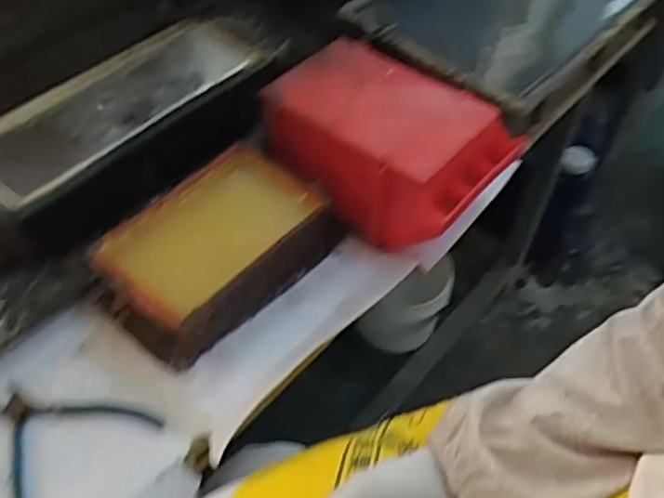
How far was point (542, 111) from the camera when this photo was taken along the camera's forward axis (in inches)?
30.37

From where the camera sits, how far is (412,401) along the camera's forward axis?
1.356 meters

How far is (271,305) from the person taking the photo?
0.612 m

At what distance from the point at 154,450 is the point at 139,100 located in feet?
1.186

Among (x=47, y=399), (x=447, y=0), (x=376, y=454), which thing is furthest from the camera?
(x=447, y=0)

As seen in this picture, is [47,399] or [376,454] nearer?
[376,454]

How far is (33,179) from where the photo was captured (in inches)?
24.54

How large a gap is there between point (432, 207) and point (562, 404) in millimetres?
226

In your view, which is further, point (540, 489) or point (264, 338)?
point (264, 338)

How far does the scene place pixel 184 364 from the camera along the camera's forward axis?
568 millimetres

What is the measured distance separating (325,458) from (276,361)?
102 mm

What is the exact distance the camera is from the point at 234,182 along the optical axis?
642mm

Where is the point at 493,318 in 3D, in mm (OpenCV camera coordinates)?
(393, 169, 1558)

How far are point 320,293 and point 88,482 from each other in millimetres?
258

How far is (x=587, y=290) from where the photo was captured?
1607 millimetres

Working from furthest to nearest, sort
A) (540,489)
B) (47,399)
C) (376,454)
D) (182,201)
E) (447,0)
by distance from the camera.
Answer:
1. (447,0)
2. (182,201)
3. (47,399)
4. (376,454)
5. (540,489)

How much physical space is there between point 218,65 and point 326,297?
0.338 metres

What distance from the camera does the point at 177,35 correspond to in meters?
0.770

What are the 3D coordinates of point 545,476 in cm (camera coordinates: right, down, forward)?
(13.3, 14.2, 39.8)

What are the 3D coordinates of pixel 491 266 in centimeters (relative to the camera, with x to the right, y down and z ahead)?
(36.7, 4.0, 147.0)

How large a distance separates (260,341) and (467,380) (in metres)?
0.905

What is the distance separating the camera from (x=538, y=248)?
1659 millimetres

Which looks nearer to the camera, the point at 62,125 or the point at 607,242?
the point at 62,125
